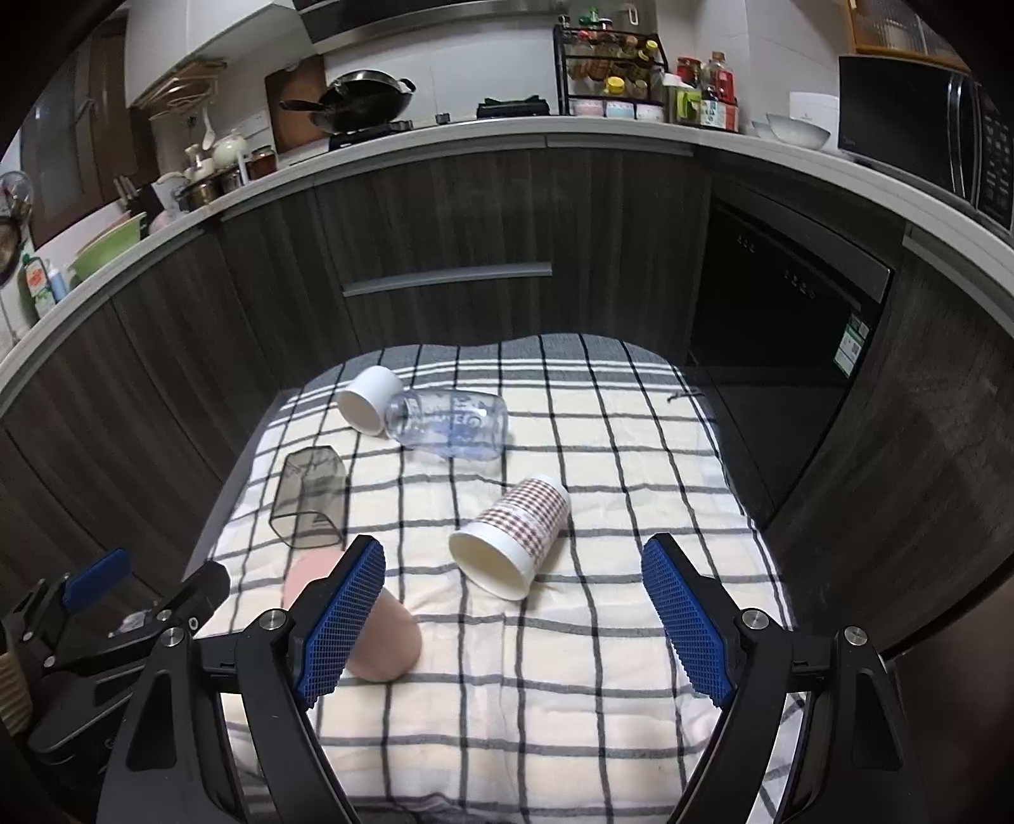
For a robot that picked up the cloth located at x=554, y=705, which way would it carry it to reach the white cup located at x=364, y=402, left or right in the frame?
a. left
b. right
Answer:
a. left
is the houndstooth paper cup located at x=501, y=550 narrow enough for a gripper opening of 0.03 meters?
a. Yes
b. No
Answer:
b. No
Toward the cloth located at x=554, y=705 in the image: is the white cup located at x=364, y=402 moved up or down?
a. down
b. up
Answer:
a. down
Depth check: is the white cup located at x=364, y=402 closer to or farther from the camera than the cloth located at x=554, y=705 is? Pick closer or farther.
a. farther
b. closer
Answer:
a. farther
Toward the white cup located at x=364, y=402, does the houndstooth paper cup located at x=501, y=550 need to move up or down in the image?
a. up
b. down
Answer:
a. up
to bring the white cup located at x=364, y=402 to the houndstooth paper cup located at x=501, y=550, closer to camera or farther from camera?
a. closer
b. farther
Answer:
a. closer
